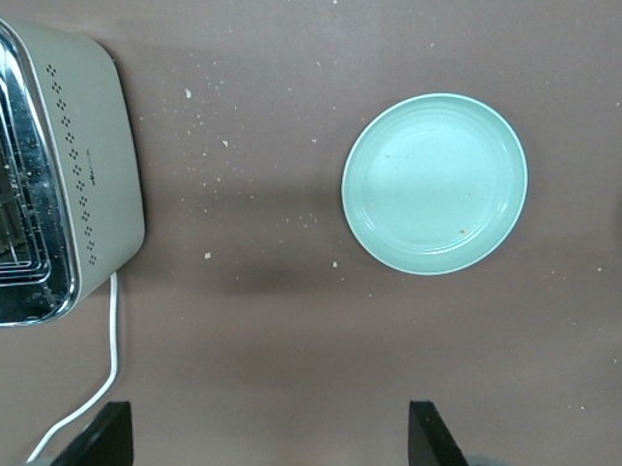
If someone blew on the toaster at <19, 98> from the side facing the middle of the photo, which way would it drift in the image, right or left?
Left
Poking the toaster at <19, 98> so it moves away from the image's vertical centre line: left or right side?
Right
For a grab at the centre of this view, which way would the grab be too far relative to the blue plate at <433, 191>, right or left?
Left
